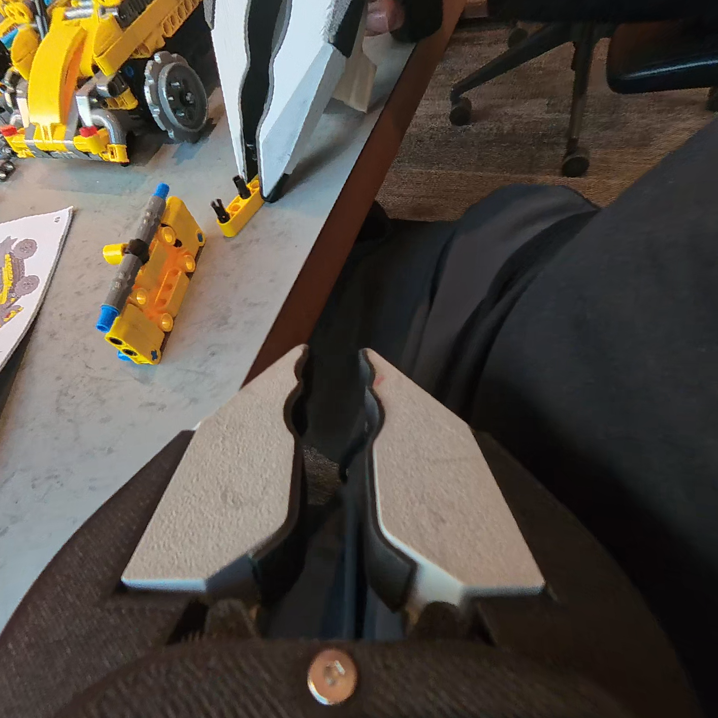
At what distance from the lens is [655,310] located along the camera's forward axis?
0.104 metres

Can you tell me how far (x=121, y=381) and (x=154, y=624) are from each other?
132 mm

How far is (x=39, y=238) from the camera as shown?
0.222 meters

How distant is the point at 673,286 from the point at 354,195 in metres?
0.146

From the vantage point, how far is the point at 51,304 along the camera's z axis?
7.72 inches

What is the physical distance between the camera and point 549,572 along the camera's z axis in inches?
2.54

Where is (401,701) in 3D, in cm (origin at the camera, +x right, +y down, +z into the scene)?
(0.5, 4.0, 4.5)

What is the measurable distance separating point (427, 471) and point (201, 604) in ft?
0.156

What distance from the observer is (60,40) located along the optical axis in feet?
0.724

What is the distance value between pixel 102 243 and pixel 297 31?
0.137m

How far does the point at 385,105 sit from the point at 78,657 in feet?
0.818

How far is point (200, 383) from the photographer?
15.5 centimetres

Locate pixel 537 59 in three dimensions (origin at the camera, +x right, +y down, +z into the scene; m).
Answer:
(0.553, -0.920, 1.402)

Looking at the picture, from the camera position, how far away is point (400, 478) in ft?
0.266

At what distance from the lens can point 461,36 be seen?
5.093 feet

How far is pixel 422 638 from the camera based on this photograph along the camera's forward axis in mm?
54

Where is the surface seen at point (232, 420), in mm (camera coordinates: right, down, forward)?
(-31, 16, 95)
